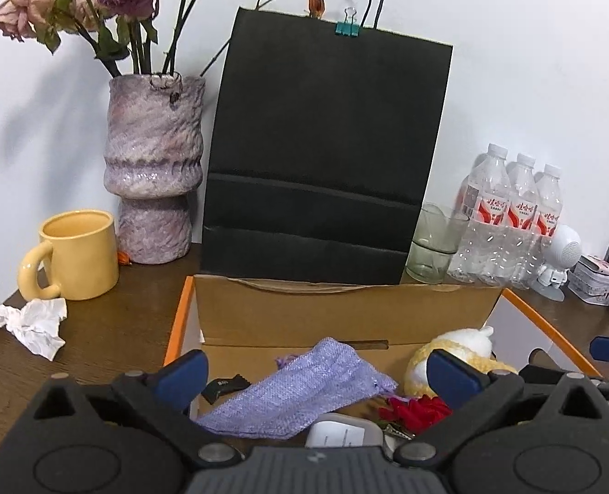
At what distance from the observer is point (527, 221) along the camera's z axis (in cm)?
46.8

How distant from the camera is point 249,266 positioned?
41.4 centimetres

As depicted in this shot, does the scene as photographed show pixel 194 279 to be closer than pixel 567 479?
No

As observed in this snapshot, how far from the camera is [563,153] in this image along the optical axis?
0.48m

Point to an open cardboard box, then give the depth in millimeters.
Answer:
[343,314], 306 millimeters

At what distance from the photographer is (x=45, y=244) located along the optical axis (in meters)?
0.28

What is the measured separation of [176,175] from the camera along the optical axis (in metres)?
0.38

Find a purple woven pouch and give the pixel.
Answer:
(293,397)

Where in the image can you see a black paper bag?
(325, 163)

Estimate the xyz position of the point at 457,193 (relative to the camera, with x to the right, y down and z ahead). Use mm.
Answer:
(245, -89, 512)

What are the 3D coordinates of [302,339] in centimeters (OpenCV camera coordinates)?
(-0.2, 8.5, 30.9)

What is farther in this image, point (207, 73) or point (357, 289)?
point (207, 73)

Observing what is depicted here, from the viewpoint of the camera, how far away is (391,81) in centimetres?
34.5

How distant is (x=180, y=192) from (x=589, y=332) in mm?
646

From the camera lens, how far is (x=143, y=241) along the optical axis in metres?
0.40

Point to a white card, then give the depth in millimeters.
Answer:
(343, 434), 153 millimeters

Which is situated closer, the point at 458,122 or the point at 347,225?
the point at 347,225

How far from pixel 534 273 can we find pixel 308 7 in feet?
1.88

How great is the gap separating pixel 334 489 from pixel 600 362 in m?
0.52

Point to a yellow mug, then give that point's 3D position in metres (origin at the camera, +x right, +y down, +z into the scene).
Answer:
(76, 255), at (-0.237, 0.005, 0.301)

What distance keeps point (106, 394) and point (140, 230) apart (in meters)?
0.36

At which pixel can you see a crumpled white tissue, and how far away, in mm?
(26, 323), 242 mm

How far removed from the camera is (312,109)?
0.36 metres
